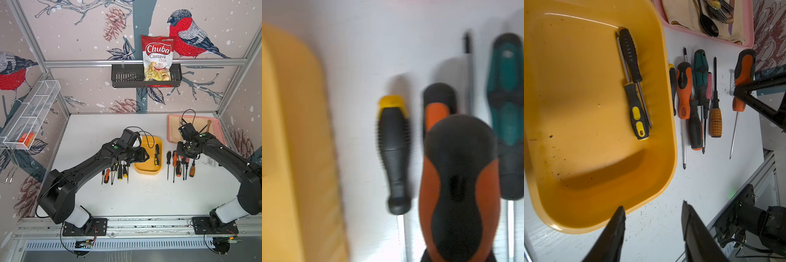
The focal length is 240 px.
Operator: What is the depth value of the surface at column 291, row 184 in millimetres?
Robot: Looks like 161 mm.
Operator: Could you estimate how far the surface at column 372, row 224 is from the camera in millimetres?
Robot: The camera is 224 mm from the surface at column 372, row 224.
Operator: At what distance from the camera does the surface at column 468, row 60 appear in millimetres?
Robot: Estimated at 174 mm.
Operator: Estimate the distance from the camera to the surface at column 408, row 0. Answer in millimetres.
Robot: Around 187 mm.
